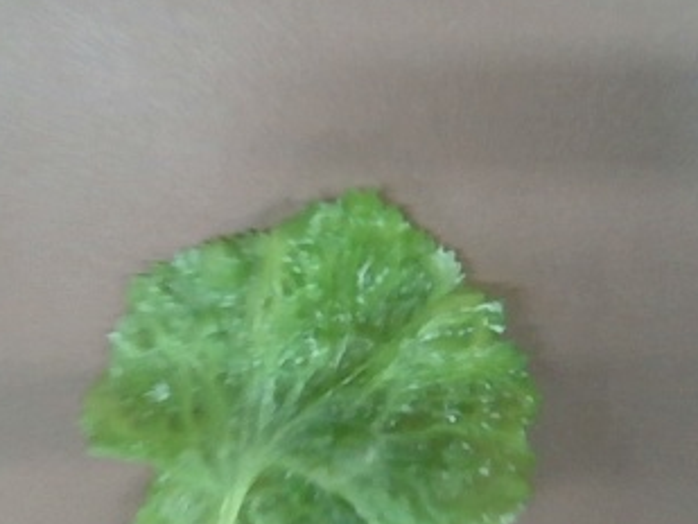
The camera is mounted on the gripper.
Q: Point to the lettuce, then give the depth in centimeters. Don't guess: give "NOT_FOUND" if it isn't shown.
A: column 319, row 396, 25 centimeters
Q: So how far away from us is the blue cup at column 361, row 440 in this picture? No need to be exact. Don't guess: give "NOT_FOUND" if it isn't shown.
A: NOT_FOUND
